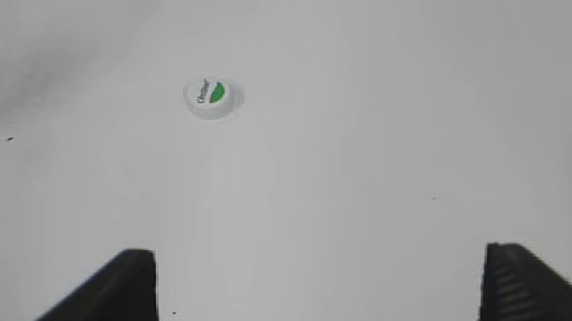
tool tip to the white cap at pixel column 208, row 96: 13.3 in
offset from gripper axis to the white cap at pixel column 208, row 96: left: 3.0 in, down: 2.6 in
